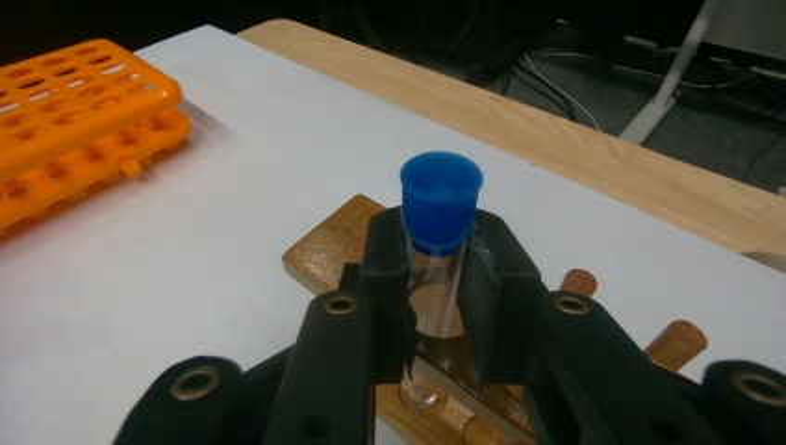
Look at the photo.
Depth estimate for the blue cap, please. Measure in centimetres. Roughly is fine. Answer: 7 cm.
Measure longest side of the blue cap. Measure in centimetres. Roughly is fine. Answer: 2 cm.
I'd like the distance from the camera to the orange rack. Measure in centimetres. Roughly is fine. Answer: 24 cm.
